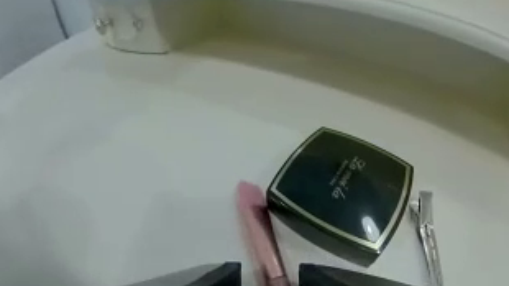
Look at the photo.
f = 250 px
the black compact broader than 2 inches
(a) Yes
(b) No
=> (a)
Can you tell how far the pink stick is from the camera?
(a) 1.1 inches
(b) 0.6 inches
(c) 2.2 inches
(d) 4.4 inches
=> (d)
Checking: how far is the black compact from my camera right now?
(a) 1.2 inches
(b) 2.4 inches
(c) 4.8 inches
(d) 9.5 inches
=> (c)
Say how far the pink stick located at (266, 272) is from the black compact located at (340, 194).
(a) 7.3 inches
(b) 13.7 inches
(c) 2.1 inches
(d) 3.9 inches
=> (c)
